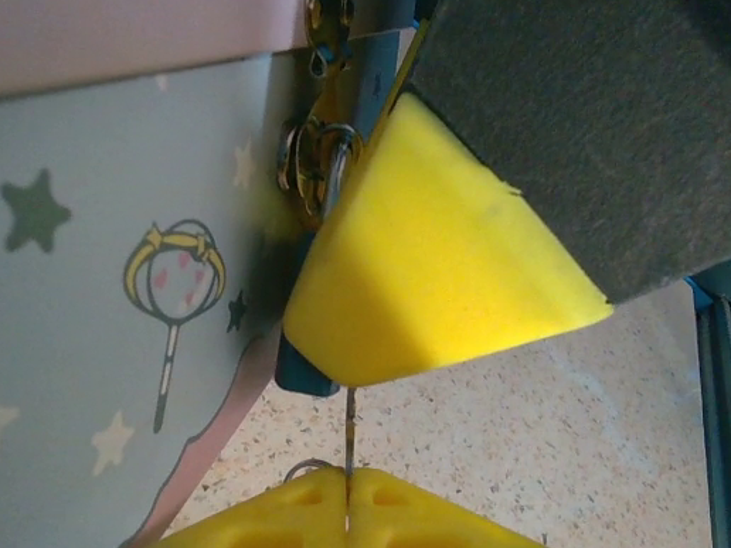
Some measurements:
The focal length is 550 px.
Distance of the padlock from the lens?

3.2in

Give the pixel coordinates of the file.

File not found

